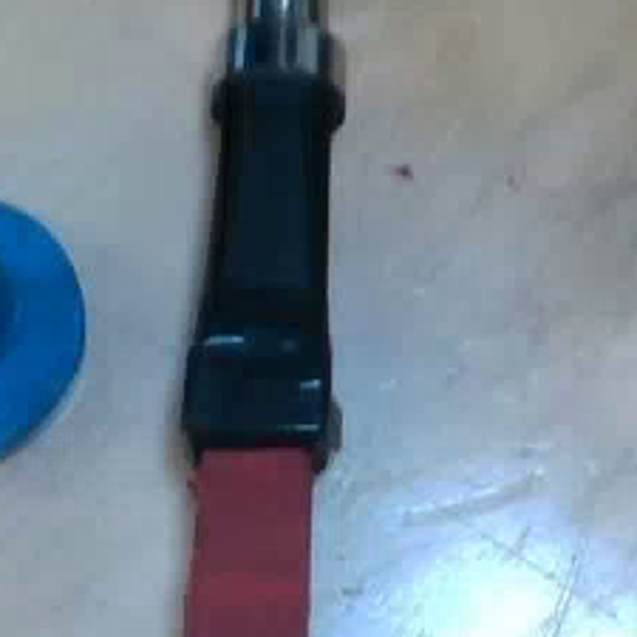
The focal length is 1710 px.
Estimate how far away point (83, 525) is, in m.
0.312
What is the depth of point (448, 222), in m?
0.339
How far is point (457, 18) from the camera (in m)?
0.357
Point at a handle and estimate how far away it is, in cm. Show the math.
Location: (261, 358)
Endpoints: (255, 446), (272, 69)
Size in pixels = √((272 - 255)² + (446 - 69)²) = 377 px
True size ≈ 7.1 cm
Distance from the camera = focal length · true size / size in pixels = 1710 · 7.1 / 377 = 32.2 cm
